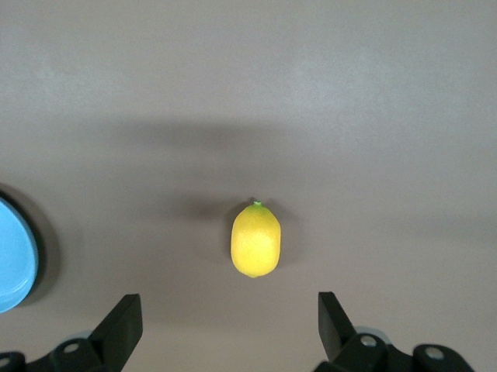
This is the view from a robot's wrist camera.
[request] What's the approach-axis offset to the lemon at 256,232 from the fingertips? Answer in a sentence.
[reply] Along the tool axis, the lemon at 256,232 sits beyond the tool tip by 170 mm.
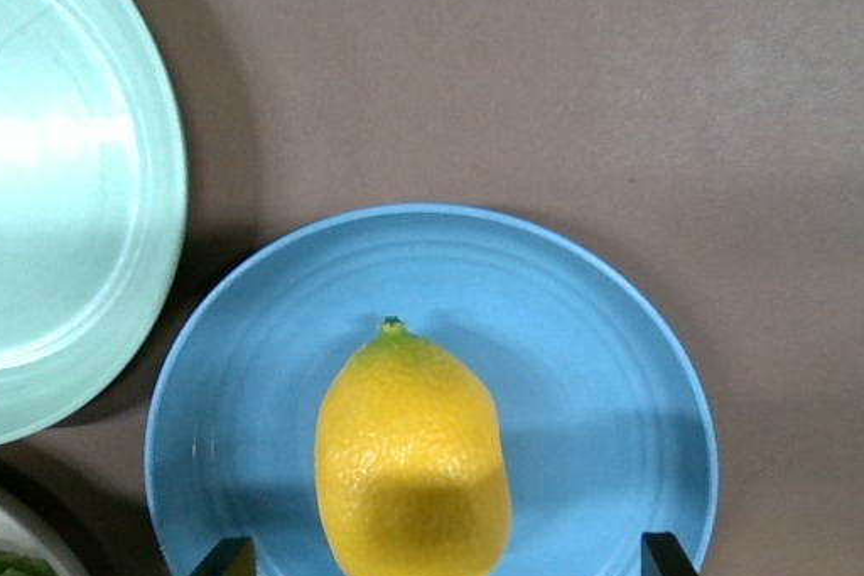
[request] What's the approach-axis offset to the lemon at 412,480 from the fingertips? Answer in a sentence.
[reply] Along the tool axis, the lemon at 412,480 sits beyond the tool tip by 21 mm.
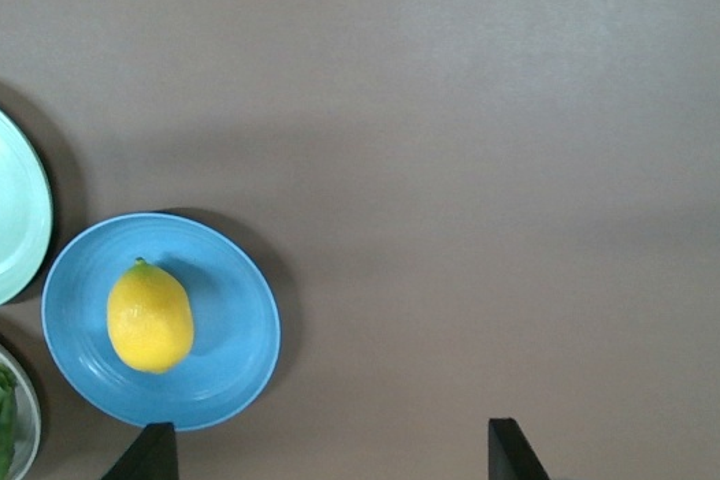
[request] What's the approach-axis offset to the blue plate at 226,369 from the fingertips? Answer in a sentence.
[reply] Along the tool axis, the blue plate at 226,369 sits beyond the tool tip by 291 mm.
